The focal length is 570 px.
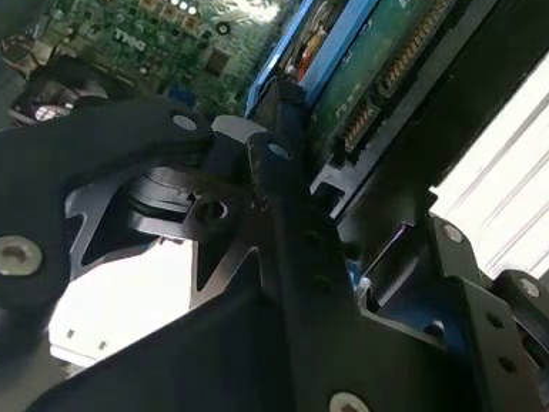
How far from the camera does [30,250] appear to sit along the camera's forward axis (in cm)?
7.1

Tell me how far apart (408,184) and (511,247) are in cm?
50.7

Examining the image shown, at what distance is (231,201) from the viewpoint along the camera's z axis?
0.109m

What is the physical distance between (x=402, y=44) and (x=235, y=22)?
0.349 meters

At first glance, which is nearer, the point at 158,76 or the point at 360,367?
the point at 360,367

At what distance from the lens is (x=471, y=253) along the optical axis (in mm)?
120

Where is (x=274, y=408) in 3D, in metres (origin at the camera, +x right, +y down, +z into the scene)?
(0.000, 0.024, 0.068)

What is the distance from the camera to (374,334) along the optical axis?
3.38 inches

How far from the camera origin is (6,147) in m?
0.083

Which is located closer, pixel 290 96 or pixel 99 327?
pixel 290 96

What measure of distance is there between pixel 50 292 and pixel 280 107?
9.1 cm

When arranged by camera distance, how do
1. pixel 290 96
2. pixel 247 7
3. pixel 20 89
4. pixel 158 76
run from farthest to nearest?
pixel 158 76 → pixel 247 7 → pixel 20 89 → pixel 290 96

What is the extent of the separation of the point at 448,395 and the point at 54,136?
0.234ft

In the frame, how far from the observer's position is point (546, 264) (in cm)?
59.4

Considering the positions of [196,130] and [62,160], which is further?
[196,130]

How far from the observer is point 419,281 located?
114 mm

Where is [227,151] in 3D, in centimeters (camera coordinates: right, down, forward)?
(-1.0, -1.1, 11.7)

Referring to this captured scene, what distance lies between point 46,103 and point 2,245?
0.328 meters

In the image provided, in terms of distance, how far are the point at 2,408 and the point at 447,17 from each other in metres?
0.097

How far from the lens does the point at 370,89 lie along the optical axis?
0.120 metres

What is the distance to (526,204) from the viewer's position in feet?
1.804

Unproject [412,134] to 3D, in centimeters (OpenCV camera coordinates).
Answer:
(3.0, -1.6, 12.1)

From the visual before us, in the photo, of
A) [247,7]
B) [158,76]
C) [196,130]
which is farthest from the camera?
[158,76]
